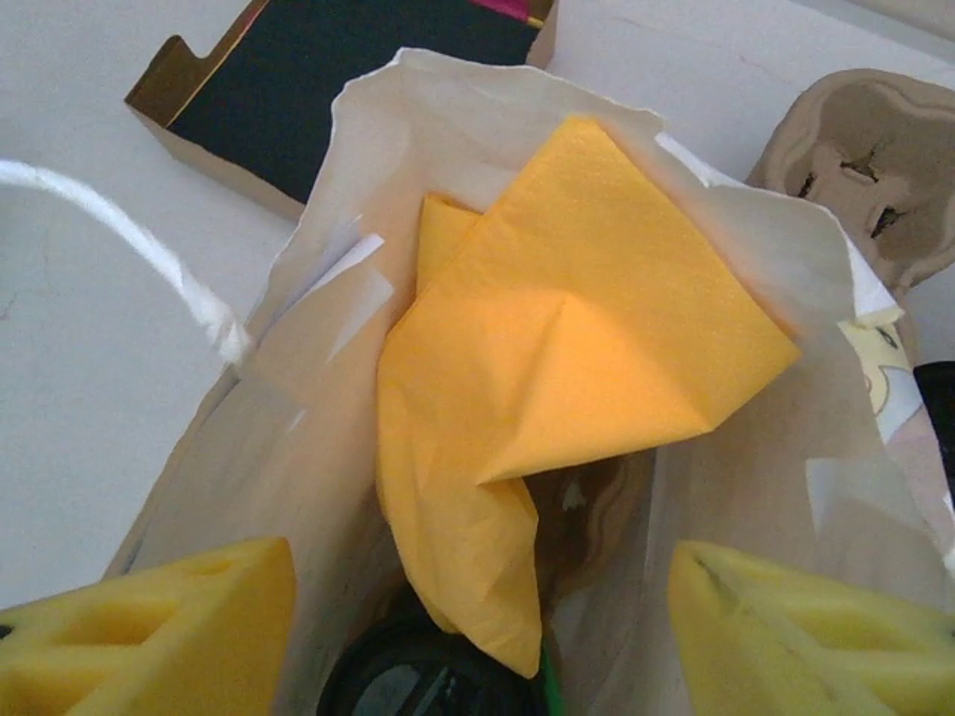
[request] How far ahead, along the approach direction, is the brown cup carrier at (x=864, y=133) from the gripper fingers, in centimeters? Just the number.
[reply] 28.0
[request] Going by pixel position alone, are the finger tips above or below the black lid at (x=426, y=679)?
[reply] above
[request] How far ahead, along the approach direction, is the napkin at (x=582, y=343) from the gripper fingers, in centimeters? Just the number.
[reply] 7.1
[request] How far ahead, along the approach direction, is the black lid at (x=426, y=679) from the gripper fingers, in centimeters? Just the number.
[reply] 6.9
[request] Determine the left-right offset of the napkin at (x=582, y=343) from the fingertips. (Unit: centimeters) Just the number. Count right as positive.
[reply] +2.6
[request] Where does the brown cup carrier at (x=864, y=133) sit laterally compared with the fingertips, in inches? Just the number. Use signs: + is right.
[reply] +8.4
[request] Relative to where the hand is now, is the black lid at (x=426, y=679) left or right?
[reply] left
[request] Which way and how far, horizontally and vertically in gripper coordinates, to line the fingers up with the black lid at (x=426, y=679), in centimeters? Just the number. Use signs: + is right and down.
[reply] (-2.0, +12.9)
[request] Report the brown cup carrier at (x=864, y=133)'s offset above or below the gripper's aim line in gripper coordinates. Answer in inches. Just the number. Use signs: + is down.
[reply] -1.5
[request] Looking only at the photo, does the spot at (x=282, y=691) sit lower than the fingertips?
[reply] yes
